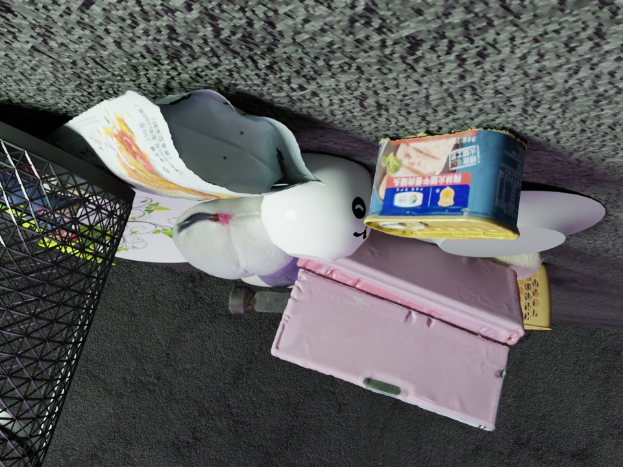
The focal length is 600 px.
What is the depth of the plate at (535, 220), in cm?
52.7
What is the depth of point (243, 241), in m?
0.61
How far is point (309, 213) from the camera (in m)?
0.46
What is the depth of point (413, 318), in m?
0.54
